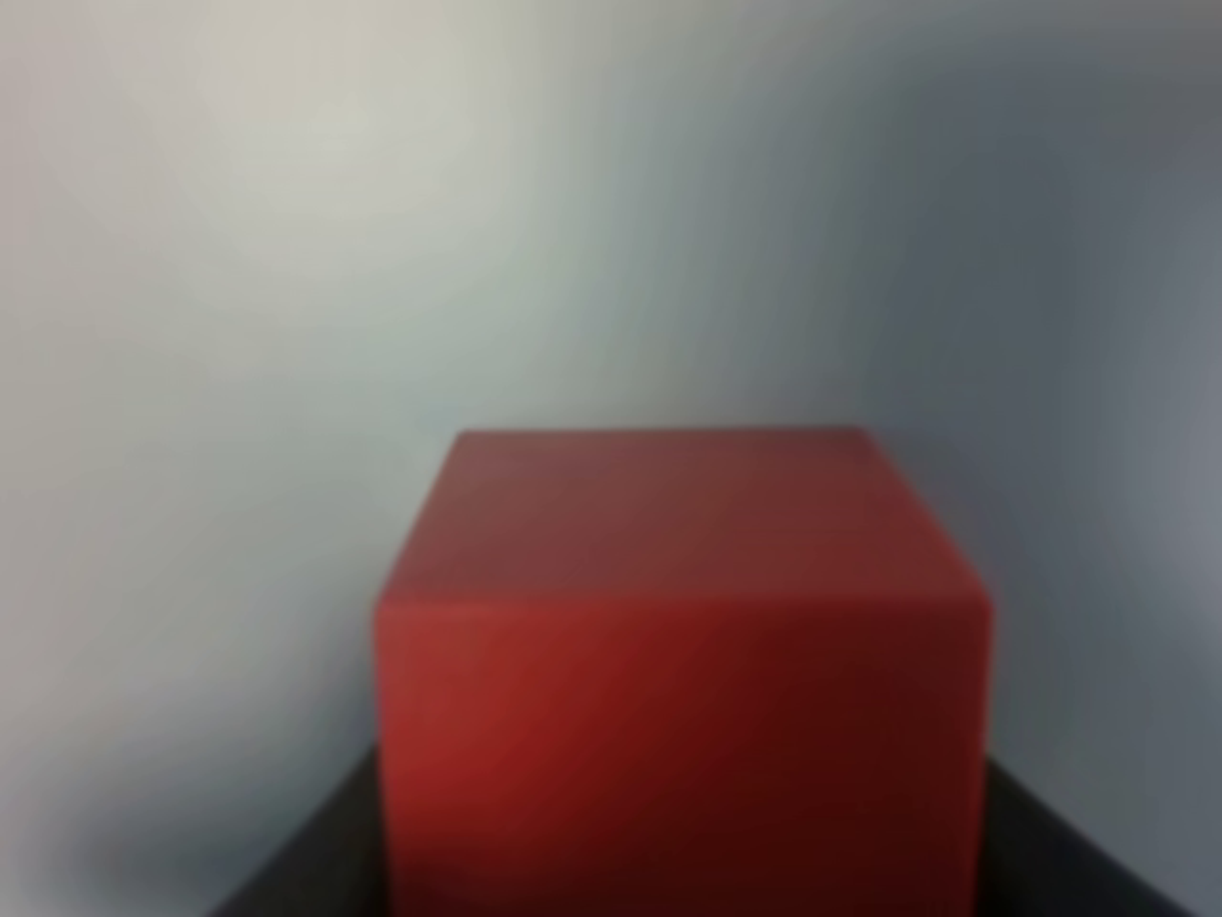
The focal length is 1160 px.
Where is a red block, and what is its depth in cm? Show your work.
Location: (684, 660)
Edge pixels: (379, 673), (986, 673)
Size in pixels = 986 - 379 = 607 px
Real size: about 4.7 cm
Distance = focal length * real size / size in pixels = 1160 * 4.7 / 607 = 9.0 cm
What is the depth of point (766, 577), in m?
0.090
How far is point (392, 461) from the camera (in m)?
0.120
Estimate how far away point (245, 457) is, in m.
0.119
